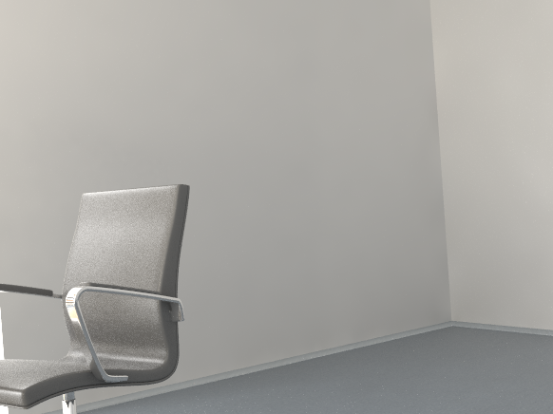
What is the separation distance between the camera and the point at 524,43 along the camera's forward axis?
5.22 metres

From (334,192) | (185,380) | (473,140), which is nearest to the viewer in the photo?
(185,380)

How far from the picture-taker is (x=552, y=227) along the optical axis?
16.9 ft

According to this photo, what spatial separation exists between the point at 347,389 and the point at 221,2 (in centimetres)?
225

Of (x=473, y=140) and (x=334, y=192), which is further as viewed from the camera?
(x=473, y=140)

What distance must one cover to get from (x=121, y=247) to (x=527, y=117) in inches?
131

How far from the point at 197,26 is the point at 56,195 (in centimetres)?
124

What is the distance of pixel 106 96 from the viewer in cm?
434

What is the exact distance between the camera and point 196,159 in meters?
4.65

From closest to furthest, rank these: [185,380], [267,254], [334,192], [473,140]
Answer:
[185,380]
[267,254]
[334,192]
[473,140]

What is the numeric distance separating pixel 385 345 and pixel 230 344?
110 centimetres

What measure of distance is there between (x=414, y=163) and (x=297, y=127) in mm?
1022

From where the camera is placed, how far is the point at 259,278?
16.0 ft

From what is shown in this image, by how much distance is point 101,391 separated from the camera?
168 inches

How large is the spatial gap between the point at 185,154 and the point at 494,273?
2.27 m

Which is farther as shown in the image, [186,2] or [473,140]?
[473,140]

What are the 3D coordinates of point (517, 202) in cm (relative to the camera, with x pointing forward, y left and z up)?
(534, -155, 3)

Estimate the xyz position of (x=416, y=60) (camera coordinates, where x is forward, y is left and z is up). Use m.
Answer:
(5.73, -0.96, 1.01)

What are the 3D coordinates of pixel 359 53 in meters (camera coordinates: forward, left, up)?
(5.41, -0.54, 0.99)

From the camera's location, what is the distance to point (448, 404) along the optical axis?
3.74 meters

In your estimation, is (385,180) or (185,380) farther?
(385,180)

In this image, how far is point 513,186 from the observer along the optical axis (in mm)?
5359

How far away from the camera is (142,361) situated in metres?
2.65
